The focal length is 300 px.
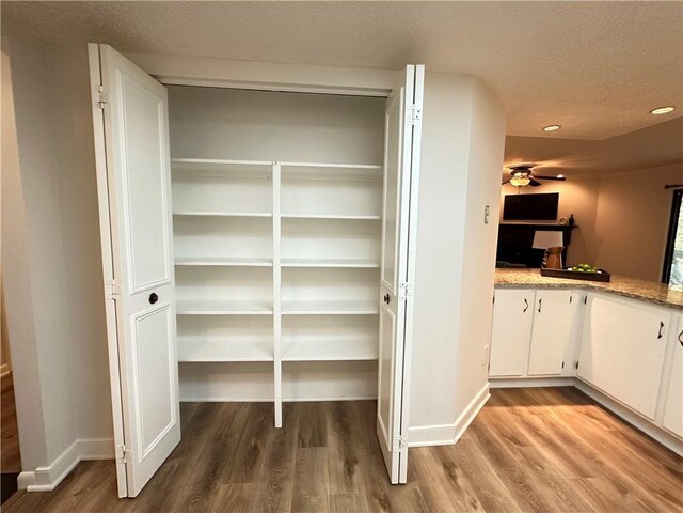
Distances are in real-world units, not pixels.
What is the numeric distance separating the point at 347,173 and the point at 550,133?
2.01 meters

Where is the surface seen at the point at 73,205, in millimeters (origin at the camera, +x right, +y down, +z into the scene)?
(-1495, -282, 1698)

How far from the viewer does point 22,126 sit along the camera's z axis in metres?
1.50

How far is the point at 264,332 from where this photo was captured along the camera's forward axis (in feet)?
8.02

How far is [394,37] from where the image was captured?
1469 mm

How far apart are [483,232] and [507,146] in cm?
206

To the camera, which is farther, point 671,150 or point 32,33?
point 671,150

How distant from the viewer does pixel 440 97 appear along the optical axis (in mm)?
1797

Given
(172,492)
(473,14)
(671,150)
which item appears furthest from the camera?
(671,150)

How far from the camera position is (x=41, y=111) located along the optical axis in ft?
5.18

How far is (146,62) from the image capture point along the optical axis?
167 cm

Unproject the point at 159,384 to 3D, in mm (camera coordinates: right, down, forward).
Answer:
(-1047, 734, 1754)

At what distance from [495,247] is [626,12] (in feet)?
4.84

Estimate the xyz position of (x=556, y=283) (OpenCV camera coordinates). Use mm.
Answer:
(1860, 235, 2637)

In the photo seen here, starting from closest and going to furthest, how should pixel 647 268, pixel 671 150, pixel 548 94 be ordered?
1. pixel 548 94
2. pixel 671 150
3. pixel 647 268

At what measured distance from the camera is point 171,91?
2.20m

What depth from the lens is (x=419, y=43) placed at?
1.50 m

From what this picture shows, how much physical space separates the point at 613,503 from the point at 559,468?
26 centimetres

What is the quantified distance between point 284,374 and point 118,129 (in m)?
1.97

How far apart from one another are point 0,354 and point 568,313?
500 centimetres

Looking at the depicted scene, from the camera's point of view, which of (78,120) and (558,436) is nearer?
(78,120)

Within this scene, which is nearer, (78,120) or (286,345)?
(78,120)

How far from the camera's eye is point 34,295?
1564mm
